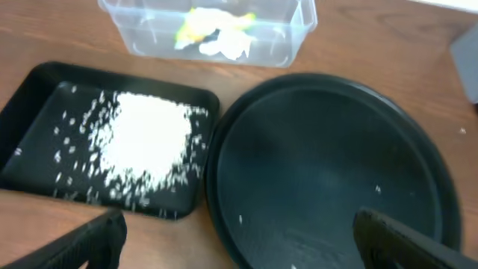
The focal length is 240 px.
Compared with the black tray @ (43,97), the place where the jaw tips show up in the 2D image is lower.
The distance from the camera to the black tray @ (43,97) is 0.357 meters.
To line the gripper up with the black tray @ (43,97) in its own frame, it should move 0.294 meters left and 0.035 meters down.
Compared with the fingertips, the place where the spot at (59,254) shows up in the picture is lower.
